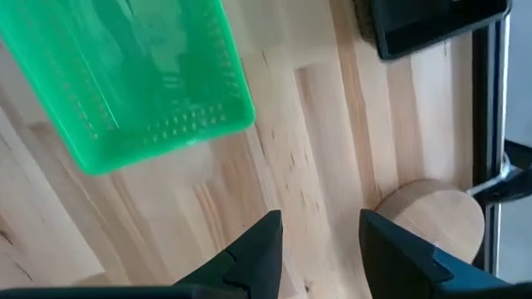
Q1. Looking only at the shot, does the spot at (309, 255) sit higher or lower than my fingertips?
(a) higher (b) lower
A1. b

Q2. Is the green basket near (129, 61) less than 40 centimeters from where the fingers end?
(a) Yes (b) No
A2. a

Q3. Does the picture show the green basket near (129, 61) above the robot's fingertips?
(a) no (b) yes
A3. b

